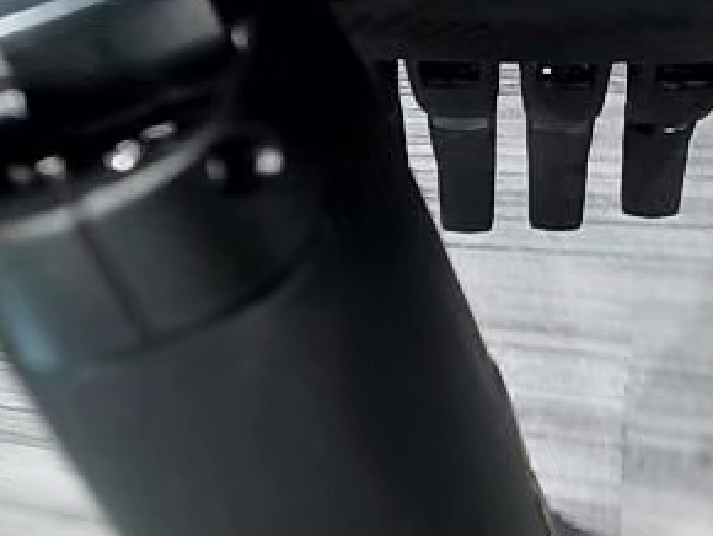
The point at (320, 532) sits 2.9in from the camera.
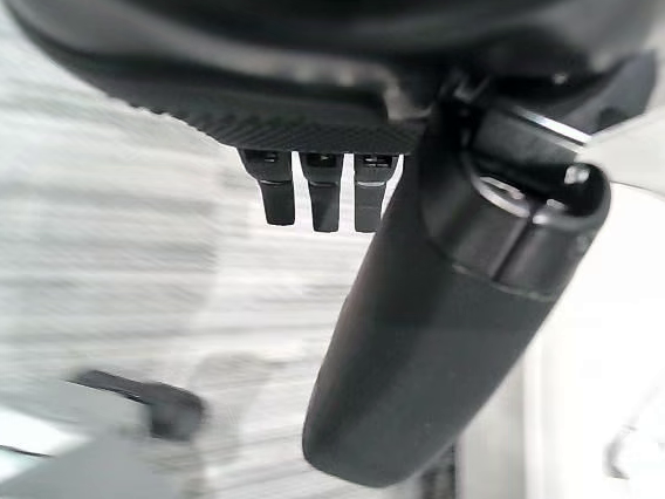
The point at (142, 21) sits 2.0in from the camera.
